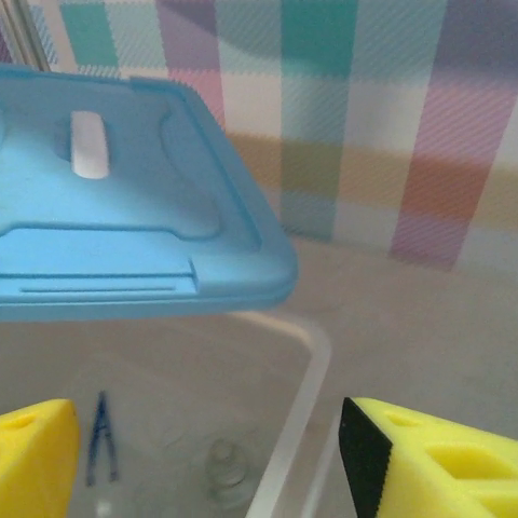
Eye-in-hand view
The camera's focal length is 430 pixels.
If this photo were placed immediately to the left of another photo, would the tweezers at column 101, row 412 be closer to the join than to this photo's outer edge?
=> no
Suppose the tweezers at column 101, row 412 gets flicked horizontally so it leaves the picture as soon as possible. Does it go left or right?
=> left
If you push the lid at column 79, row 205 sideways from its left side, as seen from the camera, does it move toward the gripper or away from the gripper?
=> toward the gripper
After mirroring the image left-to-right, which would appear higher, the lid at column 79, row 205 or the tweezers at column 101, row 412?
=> the lid
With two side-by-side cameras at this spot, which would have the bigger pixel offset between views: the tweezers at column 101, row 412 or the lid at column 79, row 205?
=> the lid
